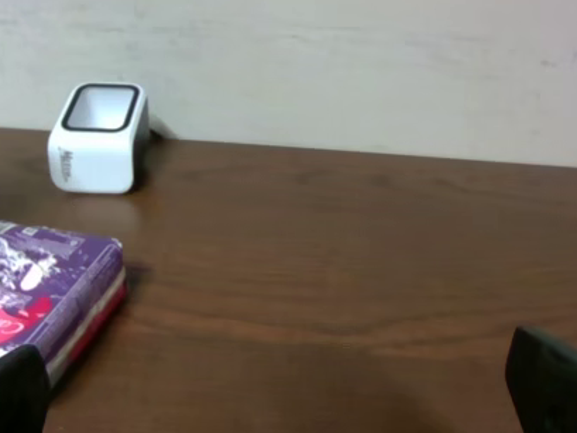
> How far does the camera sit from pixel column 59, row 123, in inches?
17.7 in.
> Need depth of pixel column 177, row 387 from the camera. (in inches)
11.2 in.
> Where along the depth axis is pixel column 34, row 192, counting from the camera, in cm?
47.0 cm.
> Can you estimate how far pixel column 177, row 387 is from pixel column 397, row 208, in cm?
29.8 cm.
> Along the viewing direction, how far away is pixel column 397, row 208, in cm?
48.9 cm.
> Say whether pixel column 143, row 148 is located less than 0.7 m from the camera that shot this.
Yep.
